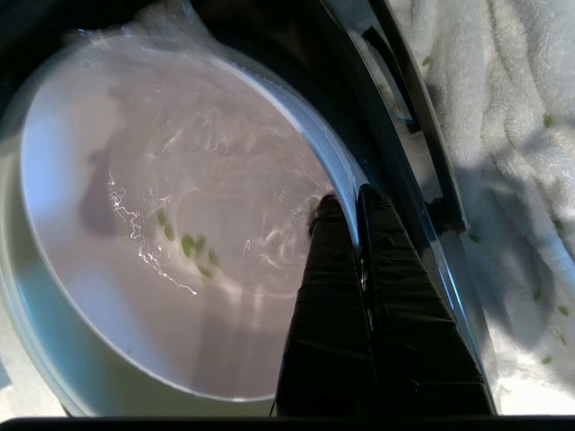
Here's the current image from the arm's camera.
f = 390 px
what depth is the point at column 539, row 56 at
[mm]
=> 215 mm
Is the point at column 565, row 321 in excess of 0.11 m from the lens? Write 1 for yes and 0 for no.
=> 1
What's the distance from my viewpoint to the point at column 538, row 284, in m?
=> 0.250 m
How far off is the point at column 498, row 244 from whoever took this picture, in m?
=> 0.256 m
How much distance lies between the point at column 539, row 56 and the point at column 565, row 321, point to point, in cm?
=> 17.9 cm
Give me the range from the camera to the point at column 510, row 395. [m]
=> 0.286 m
